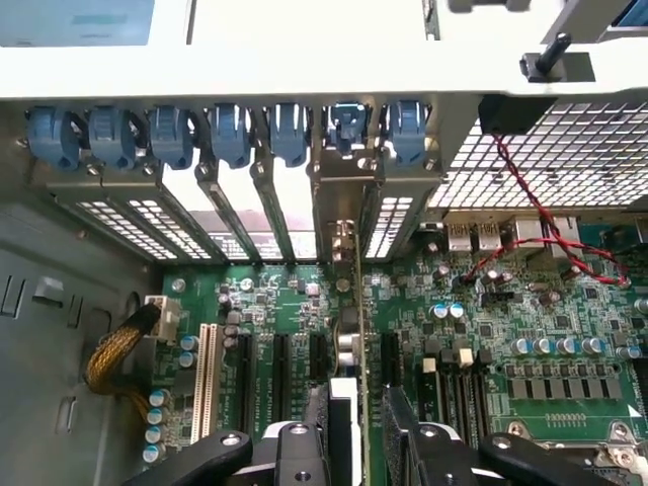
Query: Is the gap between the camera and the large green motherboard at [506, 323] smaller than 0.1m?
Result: No
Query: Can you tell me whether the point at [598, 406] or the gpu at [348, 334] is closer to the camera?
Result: gpu at [348, 334]
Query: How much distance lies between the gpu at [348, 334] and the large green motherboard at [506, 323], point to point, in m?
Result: 0.116
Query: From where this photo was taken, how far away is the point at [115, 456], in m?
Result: 0.200
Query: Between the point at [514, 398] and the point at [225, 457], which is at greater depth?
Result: point at [514, 398]
